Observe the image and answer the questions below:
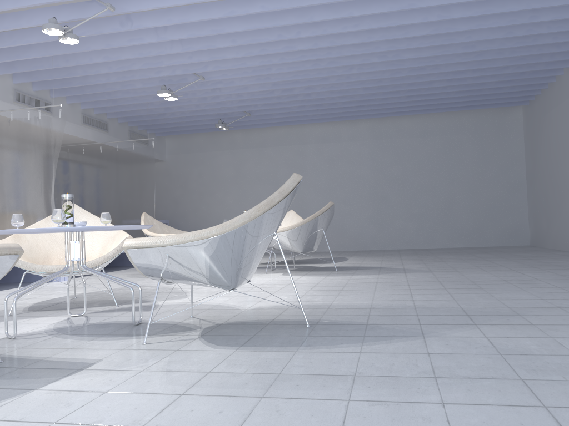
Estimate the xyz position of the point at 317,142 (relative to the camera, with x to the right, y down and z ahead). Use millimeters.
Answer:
(653, -1399, 9730)

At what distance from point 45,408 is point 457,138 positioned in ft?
29.2

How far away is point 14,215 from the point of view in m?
2.71

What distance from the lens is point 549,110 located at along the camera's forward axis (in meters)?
7.48

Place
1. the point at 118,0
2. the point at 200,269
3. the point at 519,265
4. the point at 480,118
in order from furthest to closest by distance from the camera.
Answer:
the point at 480,118, the point at 519,265, the point at 118,0, the point at 200,269

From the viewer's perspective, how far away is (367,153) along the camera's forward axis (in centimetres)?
952

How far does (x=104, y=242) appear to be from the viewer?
3.73 m

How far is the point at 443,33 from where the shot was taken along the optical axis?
5.13 m

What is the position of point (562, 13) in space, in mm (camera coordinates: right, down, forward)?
(2751, -1980, 4884)

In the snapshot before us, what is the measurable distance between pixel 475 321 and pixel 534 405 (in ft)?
3.71

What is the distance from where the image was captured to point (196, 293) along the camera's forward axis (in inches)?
154

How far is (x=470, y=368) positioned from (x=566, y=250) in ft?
20.9

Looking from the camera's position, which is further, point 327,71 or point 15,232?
point 327,71

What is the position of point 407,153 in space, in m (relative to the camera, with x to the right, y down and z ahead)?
(2.34, -1.13, 9.36)

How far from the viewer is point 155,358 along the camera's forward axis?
192 centimetres

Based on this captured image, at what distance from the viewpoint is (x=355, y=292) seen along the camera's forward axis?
3.60 metres

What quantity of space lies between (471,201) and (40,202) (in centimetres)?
714

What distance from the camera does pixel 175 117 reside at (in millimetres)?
8762

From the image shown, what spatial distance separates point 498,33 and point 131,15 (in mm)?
3827

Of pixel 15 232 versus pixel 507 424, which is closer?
pixel 507 424

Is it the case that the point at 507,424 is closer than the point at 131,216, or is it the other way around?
the point at 507,424

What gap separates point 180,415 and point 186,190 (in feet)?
30.2

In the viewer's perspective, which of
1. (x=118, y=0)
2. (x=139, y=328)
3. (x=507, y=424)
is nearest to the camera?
(x=507, y=424)
